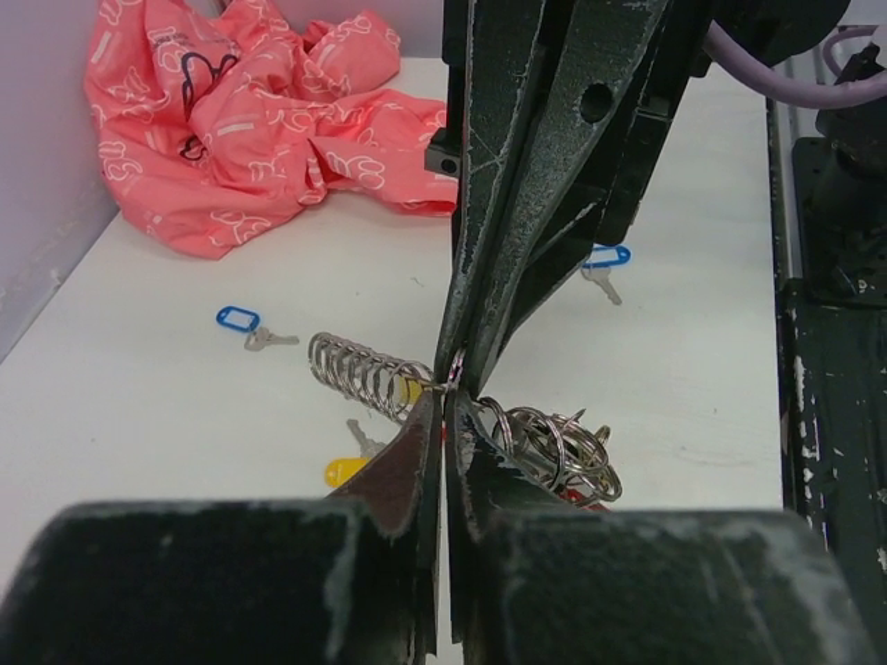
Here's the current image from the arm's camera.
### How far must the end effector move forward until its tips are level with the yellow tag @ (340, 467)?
roughly 106 mm

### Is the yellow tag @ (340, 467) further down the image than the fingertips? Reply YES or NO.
YES

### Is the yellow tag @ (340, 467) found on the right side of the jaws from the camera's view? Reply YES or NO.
NO

